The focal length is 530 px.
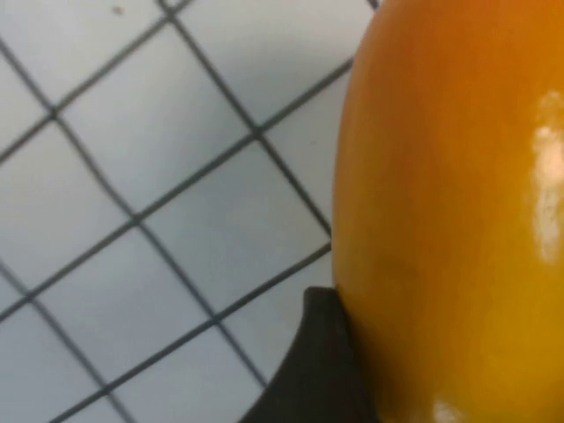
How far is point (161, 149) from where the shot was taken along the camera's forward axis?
0.158m

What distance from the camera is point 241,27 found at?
14.7 cm

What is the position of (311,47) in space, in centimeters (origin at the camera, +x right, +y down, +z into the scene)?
(0.9, -4.7, 14.6)

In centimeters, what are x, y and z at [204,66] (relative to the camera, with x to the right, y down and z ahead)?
(-2.1, -4.3, 15.1)

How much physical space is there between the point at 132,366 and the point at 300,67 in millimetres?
108

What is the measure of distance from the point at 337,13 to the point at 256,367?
10.7cm

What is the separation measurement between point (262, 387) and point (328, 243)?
5.1 cm

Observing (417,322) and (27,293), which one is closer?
(417,322)

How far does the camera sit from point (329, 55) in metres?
0.146

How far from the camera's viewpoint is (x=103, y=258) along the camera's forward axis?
168mm

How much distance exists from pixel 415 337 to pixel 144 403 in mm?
121

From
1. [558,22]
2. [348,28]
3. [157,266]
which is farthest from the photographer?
[157,266]

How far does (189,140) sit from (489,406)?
0.108 meters

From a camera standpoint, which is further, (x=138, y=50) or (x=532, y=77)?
(x=138, y=50)

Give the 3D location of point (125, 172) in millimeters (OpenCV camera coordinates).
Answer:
(-46, -14, 161)

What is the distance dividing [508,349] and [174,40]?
11.8 cm

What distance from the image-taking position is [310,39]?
0.146 m

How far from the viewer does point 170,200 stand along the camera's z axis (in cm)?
16.1

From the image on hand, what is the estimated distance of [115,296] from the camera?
6.70 inches

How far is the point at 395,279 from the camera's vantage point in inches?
3.32

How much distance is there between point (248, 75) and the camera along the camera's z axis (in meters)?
0.150

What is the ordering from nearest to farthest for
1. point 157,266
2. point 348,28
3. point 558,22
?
point 558,22 < point 348,28 < point 157,266

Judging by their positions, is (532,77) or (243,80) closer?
(532,77)
